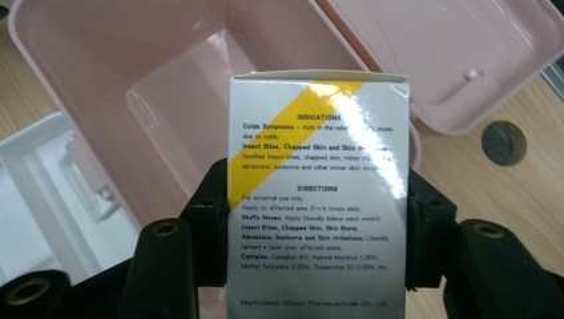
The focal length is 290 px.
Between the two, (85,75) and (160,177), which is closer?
(85,75)

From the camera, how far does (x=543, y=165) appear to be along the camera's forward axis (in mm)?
299

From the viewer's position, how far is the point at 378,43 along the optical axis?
211 mm

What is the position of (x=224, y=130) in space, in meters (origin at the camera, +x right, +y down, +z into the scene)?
(-0.057, -0.028, 0.288)

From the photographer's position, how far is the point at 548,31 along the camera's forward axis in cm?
21.2

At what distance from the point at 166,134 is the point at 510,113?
359mm

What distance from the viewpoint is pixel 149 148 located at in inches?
10.65

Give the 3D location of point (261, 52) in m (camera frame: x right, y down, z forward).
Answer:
(-0.021, -0.111, 0.301)

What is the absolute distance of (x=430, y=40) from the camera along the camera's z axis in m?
0.218

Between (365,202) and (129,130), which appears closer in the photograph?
(365,202)

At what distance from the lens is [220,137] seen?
286 millimetres

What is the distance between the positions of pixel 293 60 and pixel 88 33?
0.166 meters

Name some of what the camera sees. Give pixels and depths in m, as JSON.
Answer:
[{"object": "white medicine carton", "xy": [317, 193], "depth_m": 0.076}, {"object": "dark round disc", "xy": [503, 141], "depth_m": 0.306}, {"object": "open pink box", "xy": [165, 87], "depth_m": 0.291}, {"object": "bench", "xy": [526, 193], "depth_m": 0.293}]

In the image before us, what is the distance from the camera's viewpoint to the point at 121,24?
22.4cm

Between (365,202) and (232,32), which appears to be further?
(232,32)

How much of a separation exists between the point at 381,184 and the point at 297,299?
0.037 meters

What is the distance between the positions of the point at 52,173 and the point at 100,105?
0.114 metres

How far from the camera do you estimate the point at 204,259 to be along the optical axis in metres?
0.074
